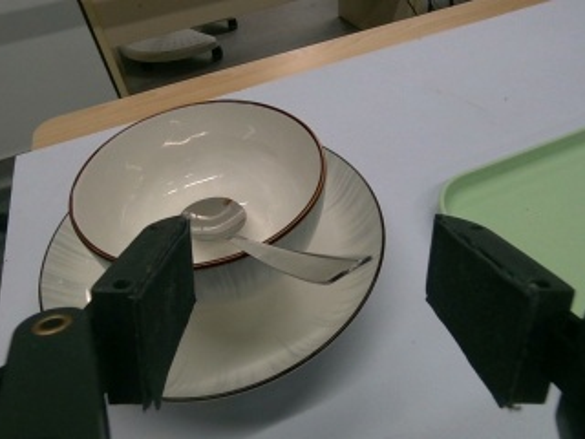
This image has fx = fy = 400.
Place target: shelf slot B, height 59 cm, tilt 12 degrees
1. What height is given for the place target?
59 cm
2. Which one is more in the foreground, the metal spoon at pixel [267, 249] or the spot at pixel [260, 333]?
metal spoon at pixel [267, 249]
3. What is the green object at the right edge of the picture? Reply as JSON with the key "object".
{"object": "tray"}
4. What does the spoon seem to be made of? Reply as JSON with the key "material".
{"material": "metal"}
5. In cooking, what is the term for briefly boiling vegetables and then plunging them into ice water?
Blanching
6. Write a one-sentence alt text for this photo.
A cream bowl and a spoon rest on a dark-rimmed plate, with a robot gripper's black jaws in the foreground.
